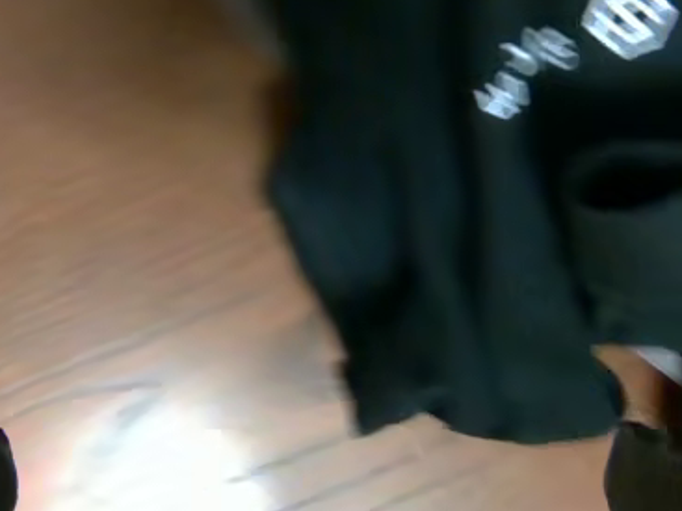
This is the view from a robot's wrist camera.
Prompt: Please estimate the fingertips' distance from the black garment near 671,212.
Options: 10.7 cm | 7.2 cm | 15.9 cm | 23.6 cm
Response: 15.9 cm

